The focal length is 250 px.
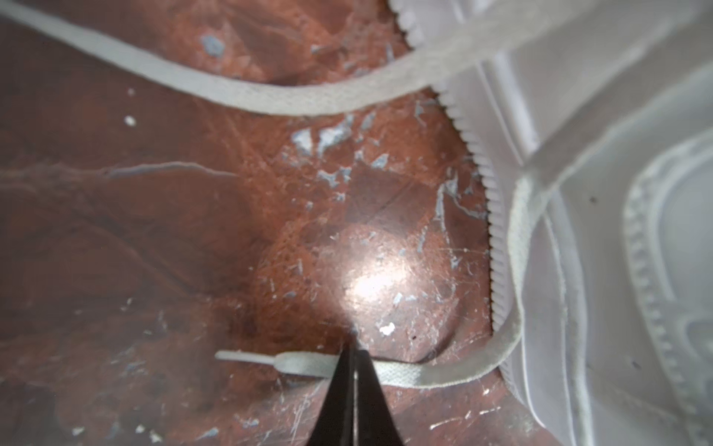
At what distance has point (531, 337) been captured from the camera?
0.307 feet

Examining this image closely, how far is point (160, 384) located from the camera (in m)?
0.079

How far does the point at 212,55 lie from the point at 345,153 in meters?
0.041

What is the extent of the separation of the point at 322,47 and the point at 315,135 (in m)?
0.022

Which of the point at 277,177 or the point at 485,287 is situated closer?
the point at 277,177

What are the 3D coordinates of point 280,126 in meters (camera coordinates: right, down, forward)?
(-0.021, -0.026, 0.072)

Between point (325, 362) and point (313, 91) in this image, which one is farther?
point (325, 362)

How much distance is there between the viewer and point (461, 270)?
0.342 ft

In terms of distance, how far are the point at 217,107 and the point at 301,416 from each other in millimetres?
105

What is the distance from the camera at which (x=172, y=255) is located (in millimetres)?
72

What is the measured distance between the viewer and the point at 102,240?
2.61 inches

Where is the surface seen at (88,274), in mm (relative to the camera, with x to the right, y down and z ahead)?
(-72, 13, 67)

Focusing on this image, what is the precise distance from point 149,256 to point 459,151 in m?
0.103

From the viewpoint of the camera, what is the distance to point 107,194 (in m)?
0.064

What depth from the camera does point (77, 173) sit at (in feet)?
0.202

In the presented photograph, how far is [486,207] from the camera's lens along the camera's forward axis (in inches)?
3.95

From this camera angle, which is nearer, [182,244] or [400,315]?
[182,244]
